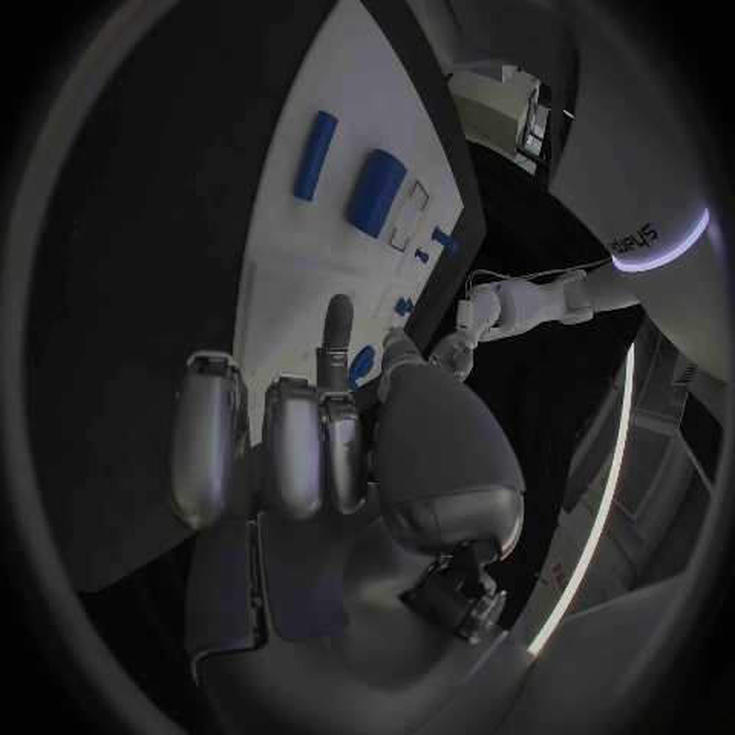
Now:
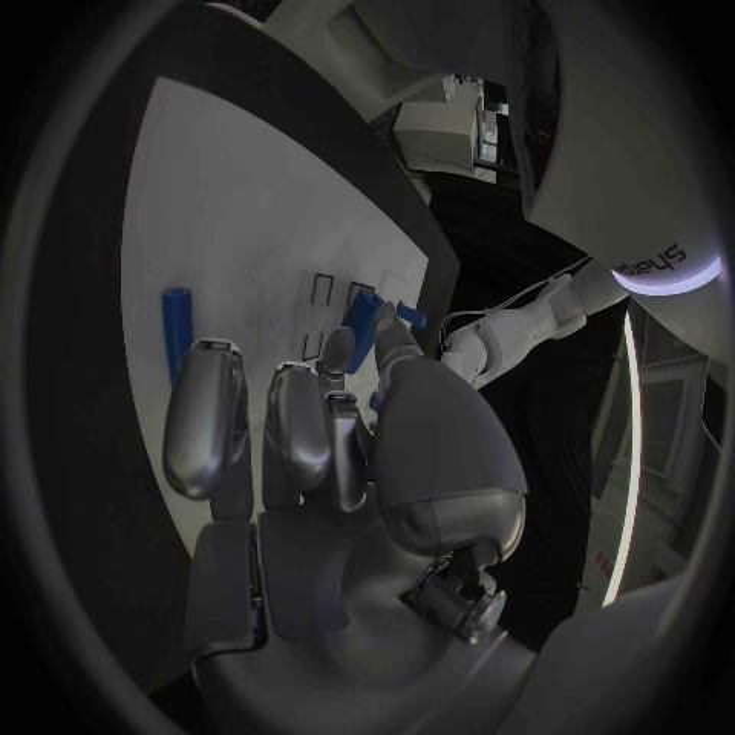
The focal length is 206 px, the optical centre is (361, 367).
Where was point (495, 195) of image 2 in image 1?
[530, 185]
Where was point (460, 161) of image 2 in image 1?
[503, 142]
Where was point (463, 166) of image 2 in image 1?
[505, 147]
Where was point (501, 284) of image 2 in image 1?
[519, 269]
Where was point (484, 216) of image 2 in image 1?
[516, 201]
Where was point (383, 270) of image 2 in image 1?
[432, 191]
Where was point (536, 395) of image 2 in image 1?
[531, 384]
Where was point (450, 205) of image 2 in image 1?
[485, 180]
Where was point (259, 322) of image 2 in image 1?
[354, 173]
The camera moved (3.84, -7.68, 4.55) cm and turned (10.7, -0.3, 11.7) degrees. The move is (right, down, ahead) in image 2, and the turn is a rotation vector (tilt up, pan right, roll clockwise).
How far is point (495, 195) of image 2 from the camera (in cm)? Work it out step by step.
Same point in image 1: (530, 185)
Lens distortion: too large to triangulate
Estimated depth ≈ 102.6 cm
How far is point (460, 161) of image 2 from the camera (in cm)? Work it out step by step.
Same point in image 1: (503, 142)
Lens distortion: too large to triangulate
Estimated depth ≈ 103.5 cm
